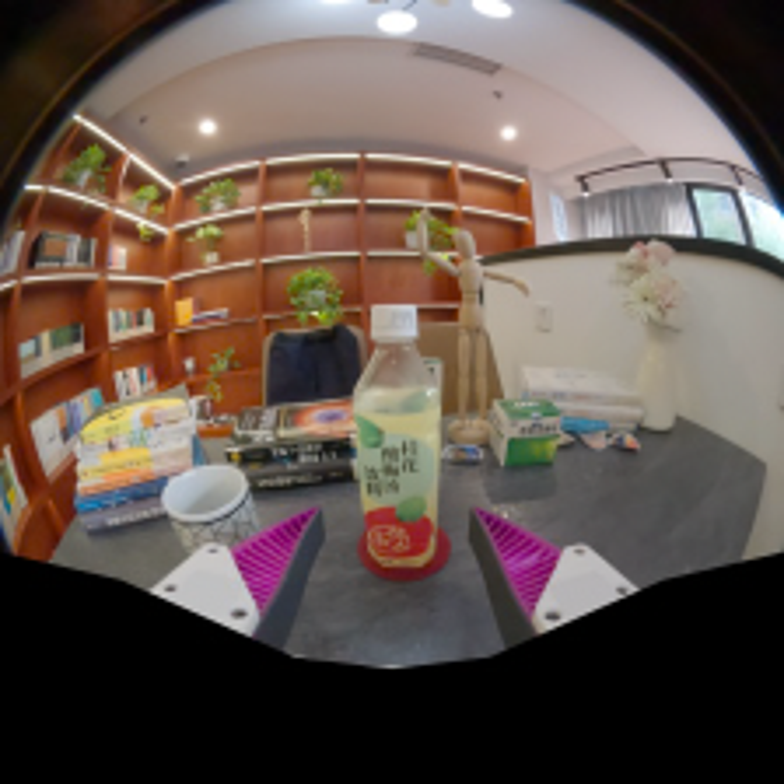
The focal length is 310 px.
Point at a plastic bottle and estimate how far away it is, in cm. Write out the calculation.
Position in the image: (397, 397)
Edge pixels: (358, 437), (439, 437)
Size in the image = 439 - 358 = 81 px
Actual size ≈ 5.1 cm
Depth = focal length · actual size / size in the image = 310 · 5.1 / 81 = 19.5 cm
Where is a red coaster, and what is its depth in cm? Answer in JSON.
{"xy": [442, 544], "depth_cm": 26.0}
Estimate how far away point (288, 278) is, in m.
2.181
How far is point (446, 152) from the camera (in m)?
2.051
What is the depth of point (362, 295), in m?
2.256
